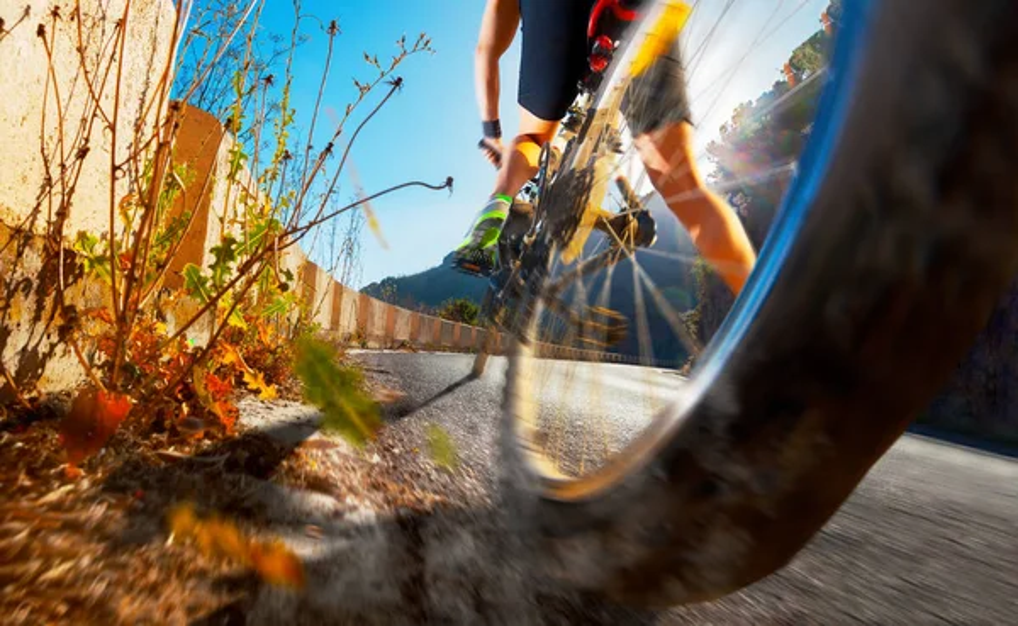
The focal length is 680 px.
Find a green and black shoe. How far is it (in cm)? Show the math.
Pixel: (484, 238)
Edge pixels: (467, 272), (503, 195)
Size in the image = sqrt((503 - 467)**2 + (272 - 195)**2) = 85 px
Actual size ~ 17.0 cm
Distance from the camera = focal length * actual size / size in the image = 680 * 17.0 / 85 = 136.0 cm
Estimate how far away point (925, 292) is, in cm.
39.7
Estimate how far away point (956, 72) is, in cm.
38.3
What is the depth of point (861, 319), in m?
0.399
